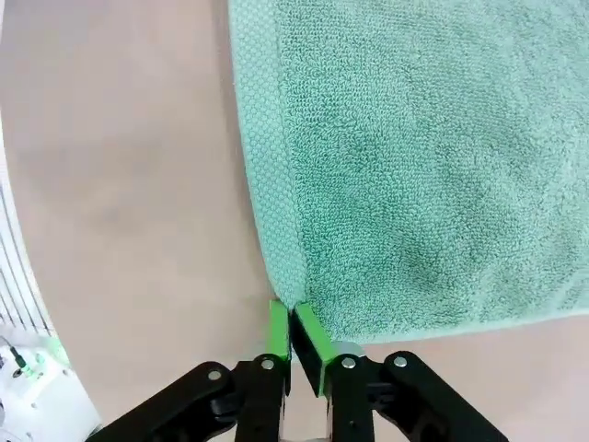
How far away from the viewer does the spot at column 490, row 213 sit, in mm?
133 mm
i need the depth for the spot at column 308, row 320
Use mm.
128 mm
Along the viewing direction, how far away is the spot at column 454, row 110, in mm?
119 mm
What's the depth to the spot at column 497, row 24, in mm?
104 mm
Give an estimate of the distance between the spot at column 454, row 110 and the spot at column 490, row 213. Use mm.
50 mm
